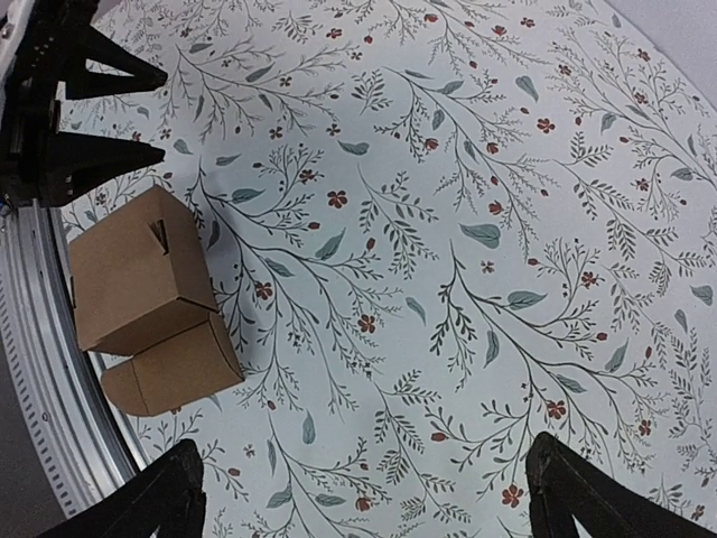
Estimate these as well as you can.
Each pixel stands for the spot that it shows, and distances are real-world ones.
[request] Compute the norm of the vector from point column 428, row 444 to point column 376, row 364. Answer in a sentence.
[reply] Going straight from point column 428, row 444 to point column 376, row 364 covers 7.3 centimetres.
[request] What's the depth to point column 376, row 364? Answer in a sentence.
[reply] The range from the camera to point column 376, row 364 is 28.0 centimetres.
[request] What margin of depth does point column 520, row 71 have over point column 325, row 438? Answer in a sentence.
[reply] Point column 520, row 71 is farther from the camera than point column 325, row 438 by 4.6 centimetres.
